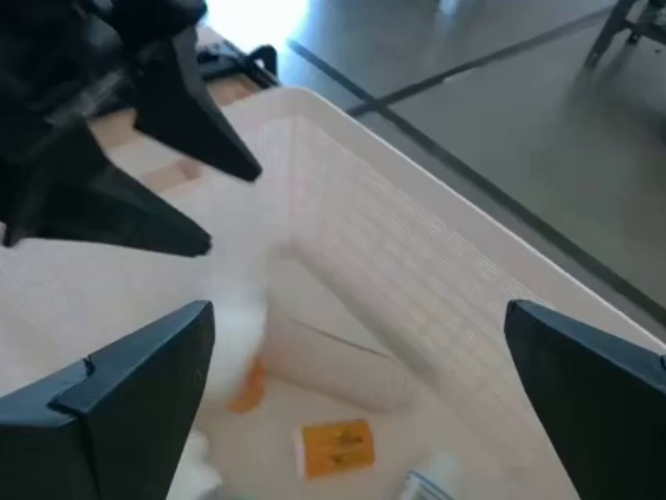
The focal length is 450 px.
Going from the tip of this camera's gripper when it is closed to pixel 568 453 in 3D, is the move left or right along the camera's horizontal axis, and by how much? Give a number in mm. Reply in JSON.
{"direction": "right", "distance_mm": 35}

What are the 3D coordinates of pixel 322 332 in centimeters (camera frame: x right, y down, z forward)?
(-1.1, 8.5, 46.4)

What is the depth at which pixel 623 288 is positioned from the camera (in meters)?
1.74

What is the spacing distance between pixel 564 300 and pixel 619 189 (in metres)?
2.20

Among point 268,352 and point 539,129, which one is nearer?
point 268,352

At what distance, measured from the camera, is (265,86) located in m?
0.79

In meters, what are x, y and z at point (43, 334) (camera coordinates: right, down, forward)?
(-0.233, 0.068, 0.359)

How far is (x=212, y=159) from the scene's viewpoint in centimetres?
24.4

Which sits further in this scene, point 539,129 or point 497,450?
point 539,129

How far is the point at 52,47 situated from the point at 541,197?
2126 mm

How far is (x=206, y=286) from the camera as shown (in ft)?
1.55

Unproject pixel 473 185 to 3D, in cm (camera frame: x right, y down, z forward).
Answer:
(62.8, -28.7, 201.1)

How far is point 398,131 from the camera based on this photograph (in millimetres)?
2203

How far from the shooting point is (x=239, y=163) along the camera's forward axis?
242 mm

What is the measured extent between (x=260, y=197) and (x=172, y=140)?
20.6 cm

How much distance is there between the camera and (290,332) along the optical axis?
1.500ft

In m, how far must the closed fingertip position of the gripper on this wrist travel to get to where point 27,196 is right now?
0.13

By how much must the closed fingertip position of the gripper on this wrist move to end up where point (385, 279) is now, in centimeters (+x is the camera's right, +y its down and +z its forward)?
(3.9, 1.0, 32.3)

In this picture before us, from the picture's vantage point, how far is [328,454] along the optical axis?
389 mm

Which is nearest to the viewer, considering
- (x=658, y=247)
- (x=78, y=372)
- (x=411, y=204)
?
(x=78, y=372)

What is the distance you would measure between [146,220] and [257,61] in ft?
2.33

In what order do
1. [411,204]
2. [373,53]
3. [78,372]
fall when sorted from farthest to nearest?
[373,53]
[411,204]
[78,372]

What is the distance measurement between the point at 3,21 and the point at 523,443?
447 mm

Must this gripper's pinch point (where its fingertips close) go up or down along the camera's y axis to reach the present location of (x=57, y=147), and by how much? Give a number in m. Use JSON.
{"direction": "up", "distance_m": 0.053}

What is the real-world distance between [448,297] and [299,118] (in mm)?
205

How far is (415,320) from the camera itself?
0.43m
